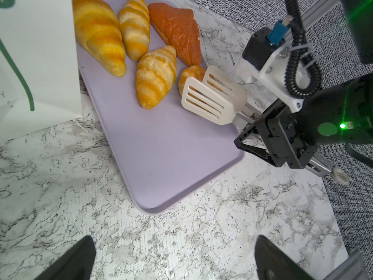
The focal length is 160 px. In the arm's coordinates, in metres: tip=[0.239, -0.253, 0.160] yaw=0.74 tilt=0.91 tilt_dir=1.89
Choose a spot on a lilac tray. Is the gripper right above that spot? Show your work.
Lilac tray: at (160, 157)
Going straight down, the gripper lands at: (118, 227)
Error right in the image: about 0.057 m
Error up in the image: about 0.098 m
Image right, in the arm's axes = (cos(yaw), sin(yaw)) = (cos(0.74), sin(0.74)) = (0.738, 0.674)
Image up, in the arm's axes = (-sin(yaw), cos(yaw)) = (-0.674, 0.738)
Move = error right * image right + error up * image up = 0.057 * (0.738, 0.674) + 0.098 * (-0.674, 0.738) = (-0.024, 0.111) m
Goal = tip + move = (0.239, -0.253) + (-0.024, 0.111) = (0.215, -0.142) m
Distance to move = sqrt((-0.024)^2 + 0.111^2) = 0.114 m
Lined up (within 0.02 m)? 0.114 >= 0.02, so no
